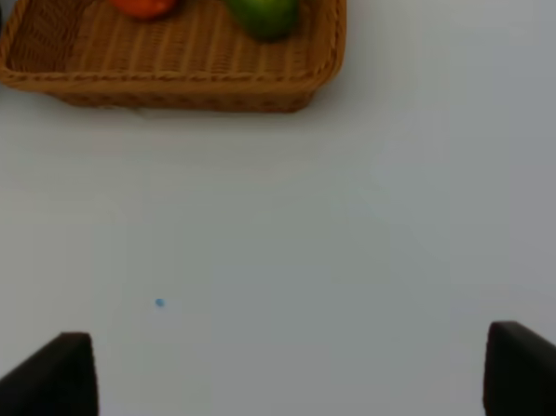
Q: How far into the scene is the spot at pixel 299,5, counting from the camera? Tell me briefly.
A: Along the camera's viewing axis, the spot at pixel 299,5 is 0.559 m out.
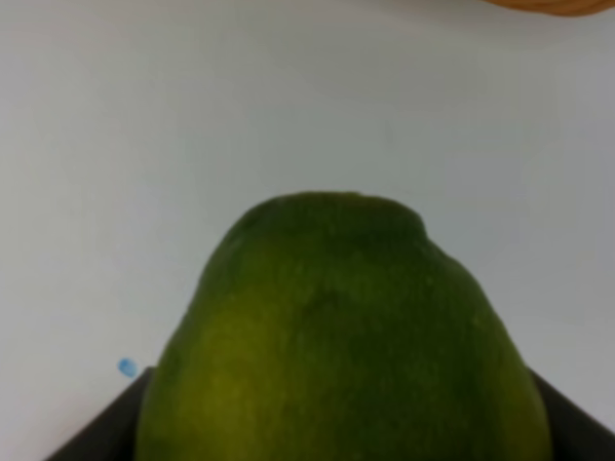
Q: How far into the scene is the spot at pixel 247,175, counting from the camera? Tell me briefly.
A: Along the camera's viewing axis, the spot at pixel 247,175 is 0.237 m out.
